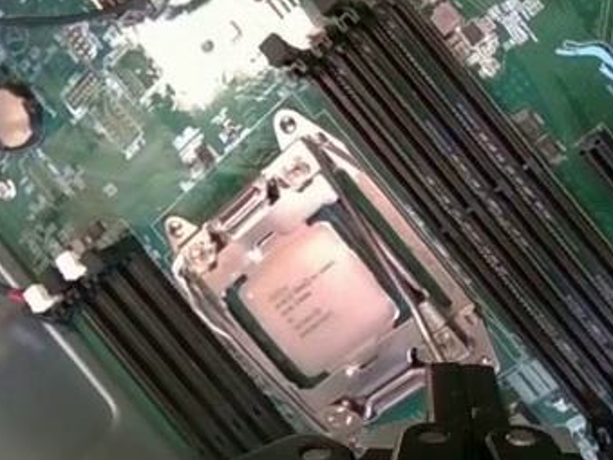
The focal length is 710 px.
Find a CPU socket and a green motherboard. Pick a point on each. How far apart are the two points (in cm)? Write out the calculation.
CPU socket: pixel (311, 276), depth ≈ 22.1 cm
Green motherboard: pixel (160, 104), depth ≈ 23.0 cm
Difference across the image ≈ 7.4 cm
Depth difference = 23.0 − 22.1 = 0.9 cm
Distance = √(difference across the image² + depth difference²) = √(7.4² + 0.9²) = 7.5 cm
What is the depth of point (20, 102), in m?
0.24
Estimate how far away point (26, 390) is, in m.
0.24
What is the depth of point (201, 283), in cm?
24.2
